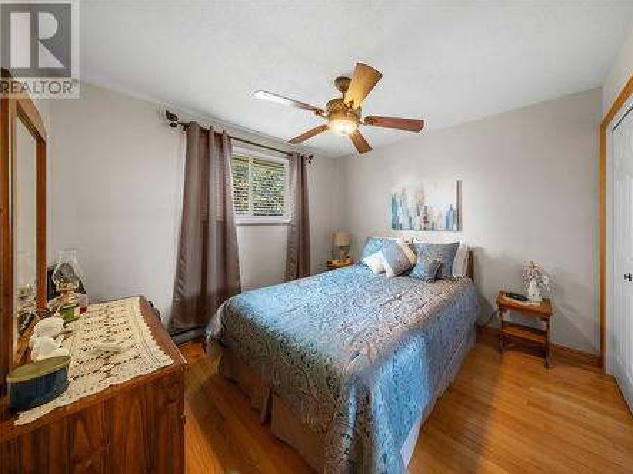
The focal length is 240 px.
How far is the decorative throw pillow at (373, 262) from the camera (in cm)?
291.2
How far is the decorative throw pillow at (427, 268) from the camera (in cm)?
250.6
